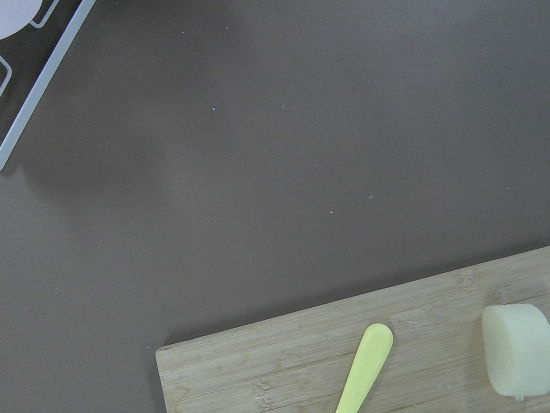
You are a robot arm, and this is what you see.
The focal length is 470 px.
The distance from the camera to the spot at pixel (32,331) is 0.37 m.
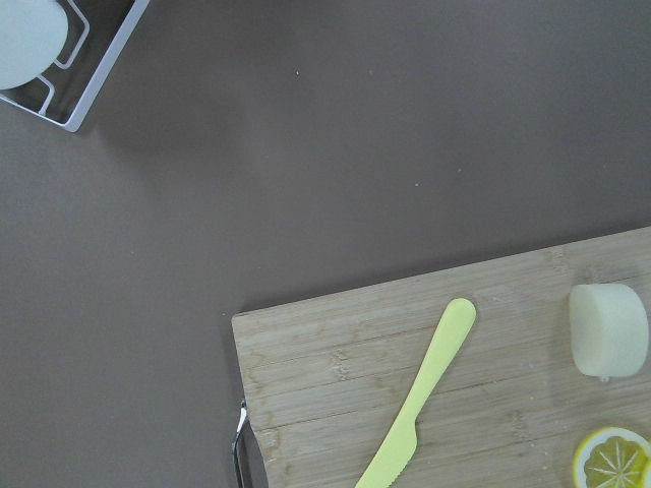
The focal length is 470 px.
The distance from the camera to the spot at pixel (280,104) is 0.39 m.
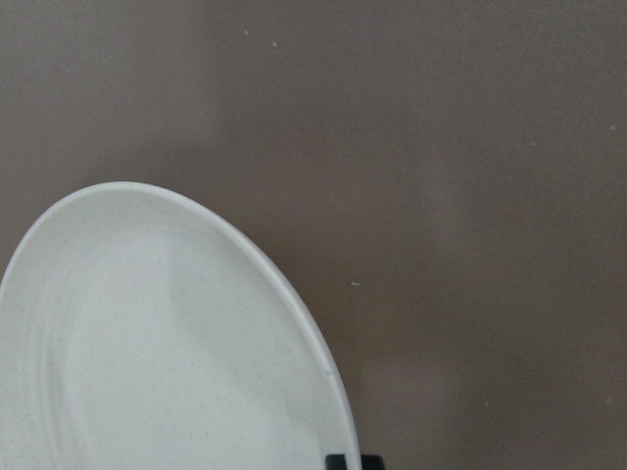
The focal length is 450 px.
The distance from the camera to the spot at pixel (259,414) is 0.19 m.
